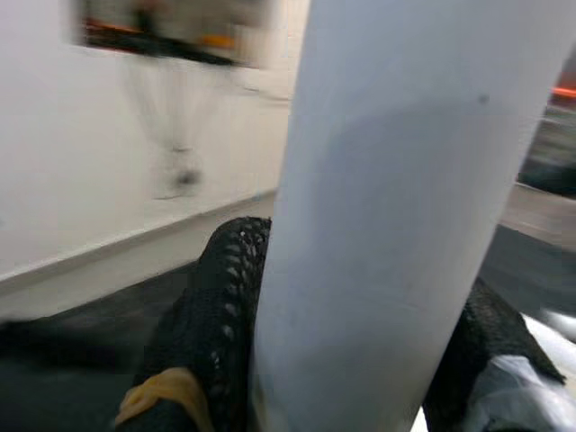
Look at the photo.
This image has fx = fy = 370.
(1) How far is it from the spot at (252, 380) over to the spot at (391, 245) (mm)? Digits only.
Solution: 32
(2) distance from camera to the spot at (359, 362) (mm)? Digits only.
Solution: 54
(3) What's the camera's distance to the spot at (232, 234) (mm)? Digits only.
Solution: 77
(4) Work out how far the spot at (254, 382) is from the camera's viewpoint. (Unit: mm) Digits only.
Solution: 61
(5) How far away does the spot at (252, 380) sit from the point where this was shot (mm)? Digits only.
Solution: 61
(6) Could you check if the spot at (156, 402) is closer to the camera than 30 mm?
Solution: nope
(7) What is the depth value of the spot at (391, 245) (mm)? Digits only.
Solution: 54
